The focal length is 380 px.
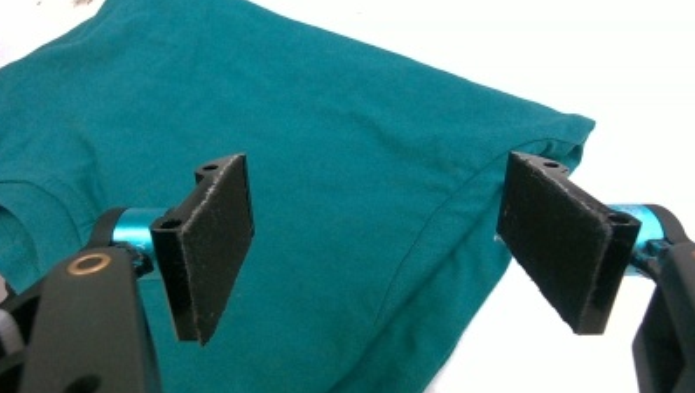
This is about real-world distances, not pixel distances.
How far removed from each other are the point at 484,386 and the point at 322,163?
12.2 centimetres

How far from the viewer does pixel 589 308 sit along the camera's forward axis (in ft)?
0.259

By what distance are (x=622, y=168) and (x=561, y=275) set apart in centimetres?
12.2

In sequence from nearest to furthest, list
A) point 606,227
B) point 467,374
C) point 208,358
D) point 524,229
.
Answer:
point 606,227 < point 524,229 < point 467,374 < point 208,358

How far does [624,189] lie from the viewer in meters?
0.169

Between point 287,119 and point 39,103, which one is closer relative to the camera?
point 287,119

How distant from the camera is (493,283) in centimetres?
15.3

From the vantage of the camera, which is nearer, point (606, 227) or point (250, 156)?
point (606, 227)

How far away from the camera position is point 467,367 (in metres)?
0.139

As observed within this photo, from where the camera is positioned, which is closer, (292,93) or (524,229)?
(524,229)

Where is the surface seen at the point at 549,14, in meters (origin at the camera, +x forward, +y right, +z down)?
(0.247, 0.131, -0.118)

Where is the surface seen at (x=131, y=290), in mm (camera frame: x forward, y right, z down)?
(62, -35, 15)

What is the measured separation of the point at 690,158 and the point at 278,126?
201 millimetres

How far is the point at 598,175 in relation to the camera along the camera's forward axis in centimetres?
17.5

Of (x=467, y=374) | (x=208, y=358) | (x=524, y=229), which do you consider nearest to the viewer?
(x=524, y=229)

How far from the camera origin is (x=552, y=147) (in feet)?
0.575

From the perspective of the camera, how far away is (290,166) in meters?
0.199

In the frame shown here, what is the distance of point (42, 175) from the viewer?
0.217 m

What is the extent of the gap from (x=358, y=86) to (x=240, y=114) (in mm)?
72

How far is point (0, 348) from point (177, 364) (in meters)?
0.114

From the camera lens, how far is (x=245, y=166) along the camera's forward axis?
120 millimetres

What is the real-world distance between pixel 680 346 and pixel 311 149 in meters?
0.167

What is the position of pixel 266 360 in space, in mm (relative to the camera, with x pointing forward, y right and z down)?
(156, -34, 68)
